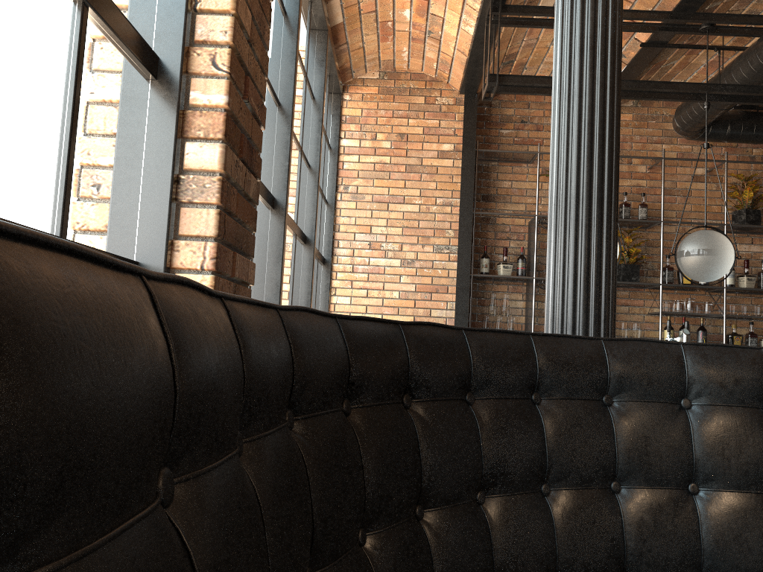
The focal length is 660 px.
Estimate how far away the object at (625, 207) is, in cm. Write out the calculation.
Opposite edges: (625, 191), (625, 220)
Real size ≈ 26.1 cm
Apparent size = 220 - 191 = 29 px
Depth = focal length × real size / apparent size = 660 × 26.1 / 29 = 594.0 cm
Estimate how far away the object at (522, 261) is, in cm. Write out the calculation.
Opposite edges: (521, 246), (521, 276)
Real size ≈ 27.6 cm
Apparent size = 276 - 246 = 30 px
Depth = focal length × real size / apparent size = 660 × 27.6 / 30 = 607.2 cm
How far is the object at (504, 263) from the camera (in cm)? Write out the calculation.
Opposite edges: (505, 246), (505, 276)
Real size ≈ 27.1 cm
Apparent size = 276 - 246 = 30 px
Depth = focal length × real size / apparent size = 660 × 27.1 / 30 = 596.2 cm
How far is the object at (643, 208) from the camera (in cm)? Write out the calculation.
Opposite edges: (643, 192), (643, 220)
Real size ≈ 25.5 cm
Apparent size = 220 - 192 = 28 px
Depth = focal length × real size / apparent size = 660 × 25.5 / 28 = 601.1 cm
